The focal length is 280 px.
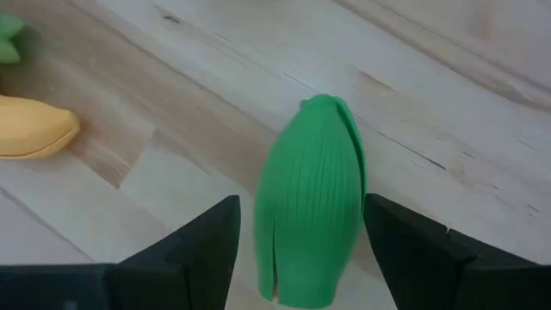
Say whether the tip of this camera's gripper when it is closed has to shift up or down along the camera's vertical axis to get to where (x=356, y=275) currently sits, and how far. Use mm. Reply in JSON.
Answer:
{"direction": "down", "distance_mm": 43}

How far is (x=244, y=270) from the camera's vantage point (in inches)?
6.05

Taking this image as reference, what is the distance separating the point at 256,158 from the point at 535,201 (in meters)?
0.14

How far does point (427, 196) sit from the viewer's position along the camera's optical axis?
142mm

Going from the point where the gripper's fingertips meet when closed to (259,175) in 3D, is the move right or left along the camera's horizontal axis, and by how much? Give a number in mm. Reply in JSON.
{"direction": "left", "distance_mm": 20}

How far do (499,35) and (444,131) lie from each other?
0.181 feet

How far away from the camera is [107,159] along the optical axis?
16.7 centimetres

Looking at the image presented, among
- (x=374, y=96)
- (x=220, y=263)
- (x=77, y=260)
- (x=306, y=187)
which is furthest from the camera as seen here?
(x=77, y=260)

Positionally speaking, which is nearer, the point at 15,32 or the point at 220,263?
the point at 220,263

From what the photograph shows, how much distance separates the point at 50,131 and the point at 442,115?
0.683ft

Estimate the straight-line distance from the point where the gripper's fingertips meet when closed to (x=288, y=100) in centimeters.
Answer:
6.6

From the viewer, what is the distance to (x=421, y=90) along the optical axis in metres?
0.14

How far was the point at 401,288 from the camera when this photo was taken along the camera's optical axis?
0.263ft

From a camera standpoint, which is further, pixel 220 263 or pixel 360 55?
pixel 360 55

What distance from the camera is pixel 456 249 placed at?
0.207ft

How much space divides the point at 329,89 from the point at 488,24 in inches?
3.38

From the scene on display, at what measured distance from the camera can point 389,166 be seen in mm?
145

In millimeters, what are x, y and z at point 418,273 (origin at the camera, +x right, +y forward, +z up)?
(36, 72, -30)

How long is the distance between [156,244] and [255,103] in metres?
0.10

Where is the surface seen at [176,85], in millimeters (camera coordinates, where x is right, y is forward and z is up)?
(-59, 163, 41)

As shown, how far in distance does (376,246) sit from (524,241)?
0.10 metres

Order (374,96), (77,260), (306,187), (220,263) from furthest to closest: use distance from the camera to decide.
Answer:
1. (77,260)
2. (374,96)
3. (306,187)
4. (220,263)

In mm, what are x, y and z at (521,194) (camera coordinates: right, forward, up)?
(120, 136, -18)

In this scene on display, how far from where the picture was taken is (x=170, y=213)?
161 millimetres

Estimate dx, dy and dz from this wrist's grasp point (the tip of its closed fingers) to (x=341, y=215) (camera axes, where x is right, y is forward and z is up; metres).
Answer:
(0.014, -0.004, -0.004)

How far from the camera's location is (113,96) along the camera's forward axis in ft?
0.55

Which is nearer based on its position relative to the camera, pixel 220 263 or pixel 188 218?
pixel 220 263
